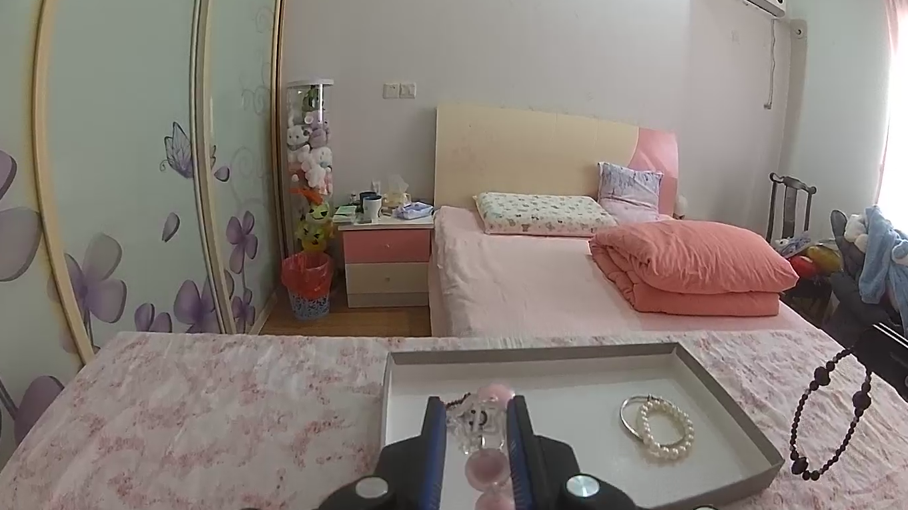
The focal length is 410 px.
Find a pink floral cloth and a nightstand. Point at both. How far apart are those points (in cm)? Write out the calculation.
Pink floral cloth: pixel (176, 433), depth ≈ 29.5 cm
Nightstand: pixel (387, 255), depth ≈ 198.6 cm
Offset across the image ≈ 41.5 cm
Depth offset = 198.6 - 29.5 = 169.1 cm
Distance = √(offset across the image² + depth offset²) = √(41.5² + 169.1²) = 174.1 cm
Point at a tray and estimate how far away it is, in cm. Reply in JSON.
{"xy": [576, 391], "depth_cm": 40.2}
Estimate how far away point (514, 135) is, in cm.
209.4
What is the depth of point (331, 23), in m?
1.717
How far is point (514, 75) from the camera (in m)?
2.001
